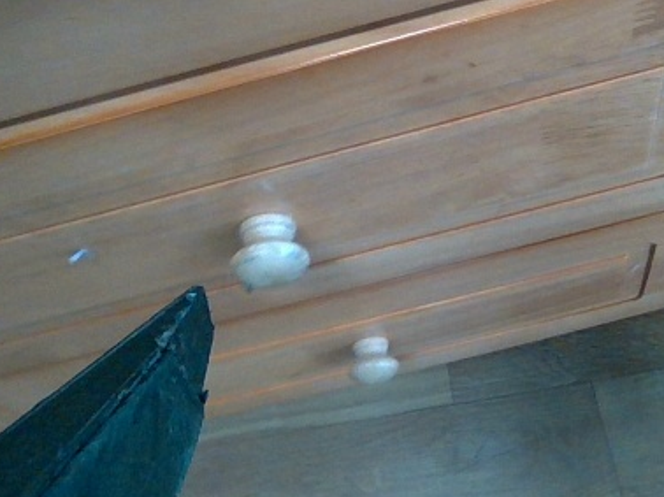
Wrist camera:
what sideways move puts the gripper in line with the drawer seen at (443, 158), in meters? Answer in a sentence.
I'd say 0.003 metres left.
How far does the TCP still need to travel forward to reach the level of the drawer seen at (443, 158), in meters? Tell me briefly.
0.112 metres more.
